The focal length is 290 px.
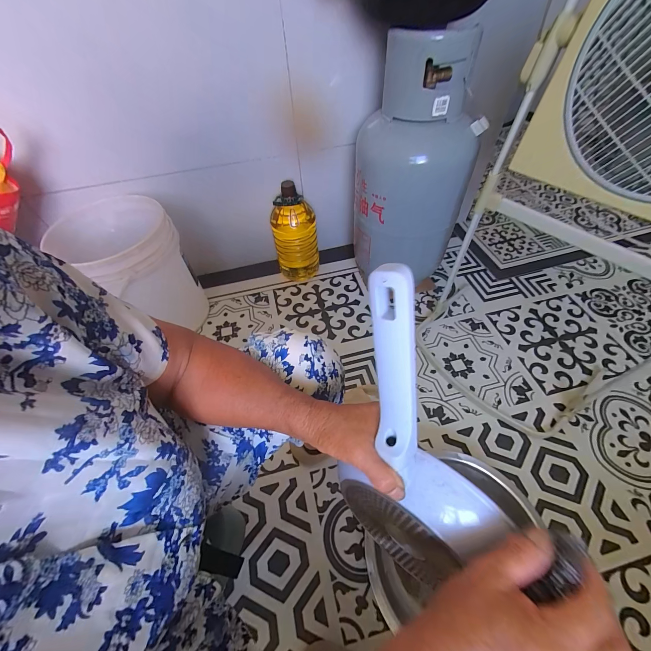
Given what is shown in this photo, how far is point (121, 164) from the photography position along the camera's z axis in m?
0.95

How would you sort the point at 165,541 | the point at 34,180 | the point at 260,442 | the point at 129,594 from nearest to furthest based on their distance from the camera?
the point at 129,594 < the point at 165,541 < the point at 260,442 < the point at 34,180

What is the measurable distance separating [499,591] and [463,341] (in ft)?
2.61

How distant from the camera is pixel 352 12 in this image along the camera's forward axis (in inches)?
25.51

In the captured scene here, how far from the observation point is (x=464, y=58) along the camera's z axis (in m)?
0.55

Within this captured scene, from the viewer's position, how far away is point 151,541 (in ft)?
0.76

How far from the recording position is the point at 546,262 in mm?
1073

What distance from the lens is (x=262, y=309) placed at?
1.05 meters

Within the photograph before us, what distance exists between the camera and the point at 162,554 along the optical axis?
0.780 feet

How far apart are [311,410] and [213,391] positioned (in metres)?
0.11

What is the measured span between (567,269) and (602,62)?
0.84 m

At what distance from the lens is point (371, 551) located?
2.034 feet

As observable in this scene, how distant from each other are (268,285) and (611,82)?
3.147 feet

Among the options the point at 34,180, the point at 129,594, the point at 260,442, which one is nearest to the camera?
the point at 129,594

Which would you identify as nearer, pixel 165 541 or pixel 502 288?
pixel 165 541

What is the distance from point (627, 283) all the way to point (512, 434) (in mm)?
749

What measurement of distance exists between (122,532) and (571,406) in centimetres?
96.2

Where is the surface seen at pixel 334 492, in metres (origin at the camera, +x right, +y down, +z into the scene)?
(0.021, 0.403, 0.696)

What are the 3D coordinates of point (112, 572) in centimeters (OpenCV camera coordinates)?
(-15.1, 17.5, 20.3)

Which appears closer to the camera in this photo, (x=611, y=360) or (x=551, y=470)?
(x=551, y=470)

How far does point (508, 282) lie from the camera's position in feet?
3.40

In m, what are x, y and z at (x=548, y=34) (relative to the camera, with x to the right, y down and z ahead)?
(0.330, -0.431, 0.425)

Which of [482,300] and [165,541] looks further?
[482,300]
